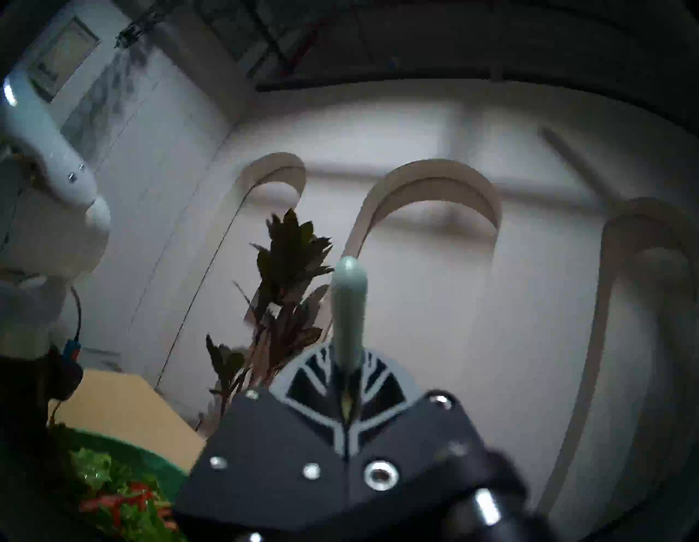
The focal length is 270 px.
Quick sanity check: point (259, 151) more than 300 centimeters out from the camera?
No
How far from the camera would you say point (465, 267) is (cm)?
148.2 centimeters
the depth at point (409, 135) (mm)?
1727 millimeters
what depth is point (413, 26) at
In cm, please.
235.9 centimeters
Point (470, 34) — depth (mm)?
2065 millimeters
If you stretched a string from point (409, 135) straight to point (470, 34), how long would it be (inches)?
60.9 inches
